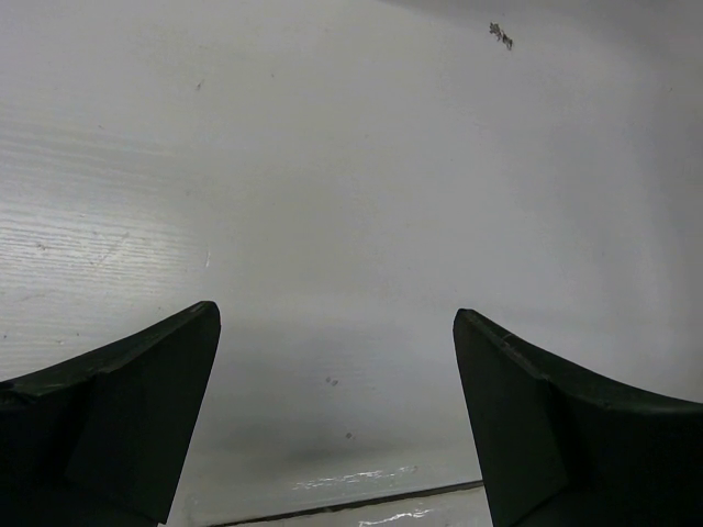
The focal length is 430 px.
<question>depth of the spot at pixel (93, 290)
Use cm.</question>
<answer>Looks like 24.0 cm.</answer>
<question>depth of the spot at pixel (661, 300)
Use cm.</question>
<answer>Looks like 45.7 cm.</answer>
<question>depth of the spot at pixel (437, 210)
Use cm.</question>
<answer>Looks like 34.2 cm.</answer>
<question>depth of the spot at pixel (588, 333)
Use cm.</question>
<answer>Looks like 40.5 cm.</answer>
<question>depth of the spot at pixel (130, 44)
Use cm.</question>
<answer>Looks like 25.7 cm.</answer>
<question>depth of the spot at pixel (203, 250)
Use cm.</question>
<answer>Looks like 26.7 cm.</answer>
